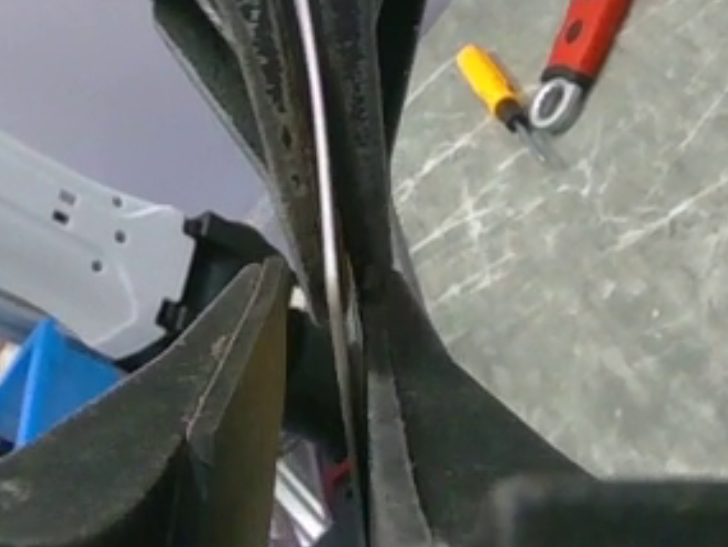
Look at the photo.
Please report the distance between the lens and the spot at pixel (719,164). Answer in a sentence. The range from the camera to the spot at pixel (719,164) is 47.7cm.
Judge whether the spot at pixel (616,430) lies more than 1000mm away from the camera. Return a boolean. False
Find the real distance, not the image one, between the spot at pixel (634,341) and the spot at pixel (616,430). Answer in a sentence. The distance of the spot at pixel (634,341) from the spot at pixel (616,430) is about 4.0cm.
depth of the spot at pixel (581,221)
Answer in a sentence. In camera coordinates, the spot at pixel (581,221) has a depth of 54.1cm.
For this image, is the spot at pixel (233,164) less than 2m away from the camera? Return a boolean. True
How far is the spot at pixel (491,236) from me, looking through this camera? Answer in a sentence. The camera sees the spot at pixel (491,236) at a depth of 59.9cm.
